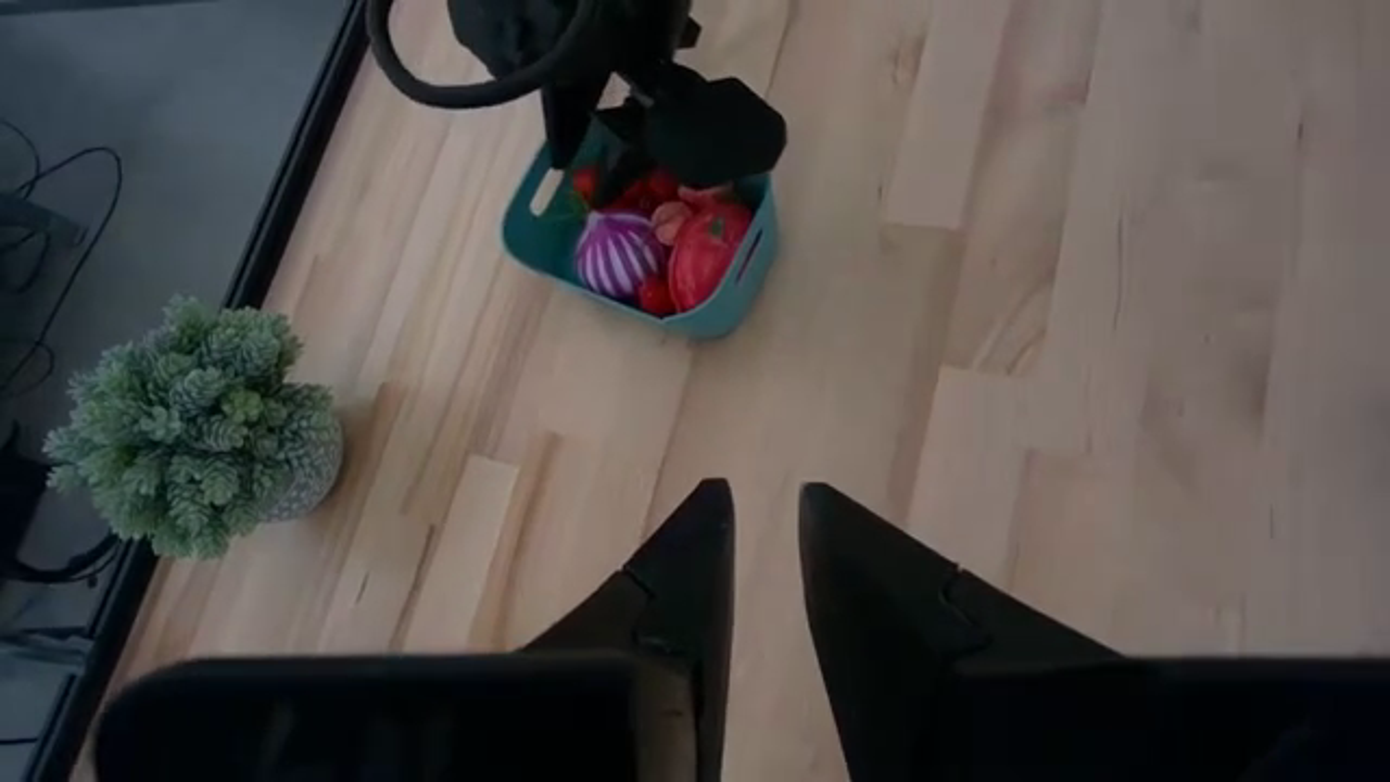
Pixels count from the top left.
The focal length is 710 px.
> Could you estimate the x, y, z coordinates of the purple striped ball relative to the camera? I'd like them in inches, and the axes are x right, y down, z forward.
(-1.8, -3.2, 16.0)
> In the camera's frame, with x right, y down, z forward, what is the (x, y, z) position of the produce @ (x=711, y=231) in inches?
(0.2, -3.6, 15.2)
